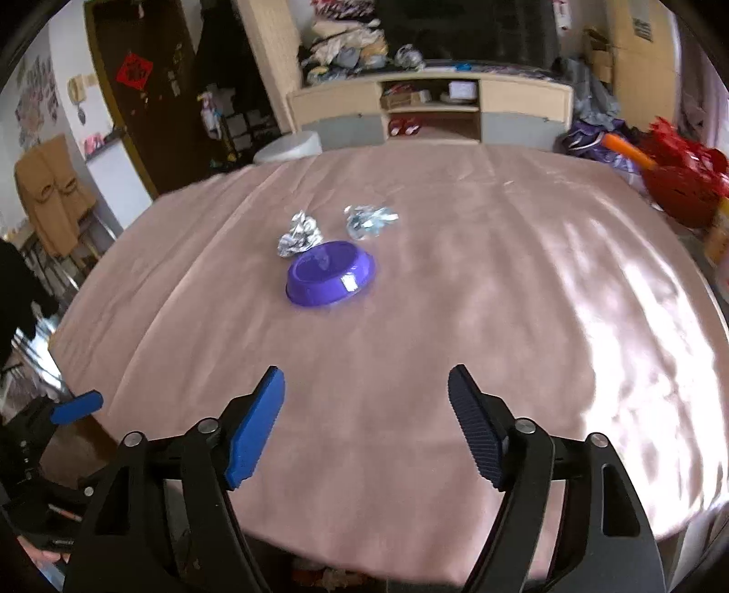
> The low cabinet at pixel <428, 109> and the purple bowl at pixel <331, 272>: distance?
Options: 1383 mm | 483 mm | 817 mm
1383 mm
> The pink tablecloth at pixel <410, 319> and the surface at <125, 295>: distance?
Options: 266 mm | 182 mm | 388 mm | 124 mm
388 mm
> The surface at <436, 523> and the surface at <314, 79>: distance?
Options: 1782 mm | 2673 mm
1782 mm
